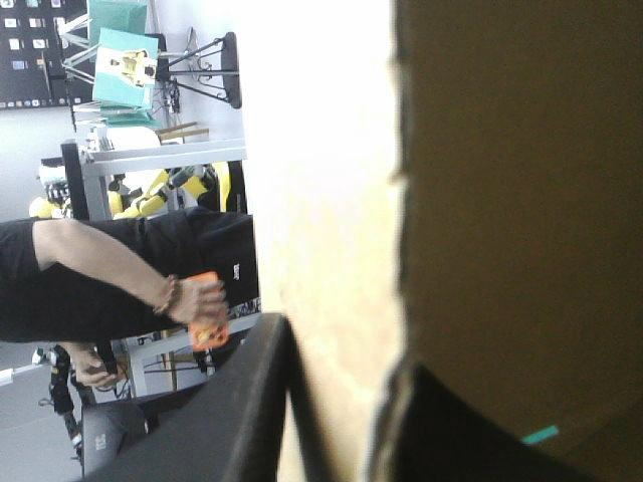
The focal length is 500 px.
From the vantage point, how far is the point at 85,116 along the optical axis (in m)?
3.49

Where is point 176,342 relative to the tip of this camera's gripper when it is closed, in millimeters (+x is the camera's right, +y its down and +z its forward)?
(-575, 484, 1907)

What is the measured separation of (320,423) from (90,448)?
5.656ft

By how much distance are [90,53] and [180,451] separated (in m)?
3.92

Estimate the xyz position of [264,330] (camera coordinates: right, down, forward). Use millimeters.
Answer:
(-11, 24, 103)

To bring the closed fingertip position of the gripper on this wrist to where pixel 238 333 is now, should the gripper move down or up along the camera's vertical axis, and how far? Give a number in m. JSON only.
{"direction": "down", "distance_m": 0.495}

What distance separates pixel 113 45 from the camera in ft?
10.95

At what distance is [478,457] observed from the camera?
6.2 cm

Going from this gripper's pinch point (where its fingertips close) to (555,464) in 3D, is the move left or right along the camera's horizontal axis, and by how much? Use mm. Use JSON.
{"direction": "right", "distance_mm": 27}

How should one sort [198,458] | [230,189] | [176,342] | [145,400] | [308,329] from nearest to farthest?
[198,458], [308,329], [145,400], [176,342], [230,189]

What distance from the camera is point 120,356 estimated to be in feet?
6.48

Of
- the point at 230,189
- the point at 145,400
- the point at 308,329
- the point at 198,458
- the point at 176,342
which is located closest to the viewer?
the point at 198,458

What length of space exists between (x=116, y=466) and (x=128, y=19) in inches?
150.98

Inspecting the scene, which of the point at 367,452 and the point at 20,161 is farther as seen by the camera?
the point at 20,161

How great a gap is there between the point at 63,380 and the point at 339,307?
2.10m

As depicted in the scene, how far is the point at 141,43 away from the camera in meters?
3.39

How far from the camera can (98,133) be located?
350.0cm

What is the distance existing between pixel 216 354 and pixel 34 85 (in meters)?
3.18

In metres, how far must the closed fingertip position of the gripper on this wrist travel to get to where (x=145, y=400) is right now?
1.71

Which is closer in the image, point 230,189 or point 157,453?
point 157,453

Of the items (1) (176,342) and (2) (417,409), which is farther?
(1) (176,342)

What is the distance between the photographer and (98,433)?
156.8cm

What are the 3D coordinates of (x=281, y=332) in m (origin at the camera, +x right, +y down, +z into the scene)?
(-0.007, 0.024, 0.104)

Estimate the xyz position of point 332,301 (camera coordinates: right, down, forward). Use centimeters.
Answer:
(0.2, 1.4, 8.4)

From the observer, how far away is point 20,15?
4052 millimetres

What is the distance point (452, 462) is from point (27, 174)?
471.6 centimetres

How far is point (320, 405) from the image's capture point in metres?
0.09
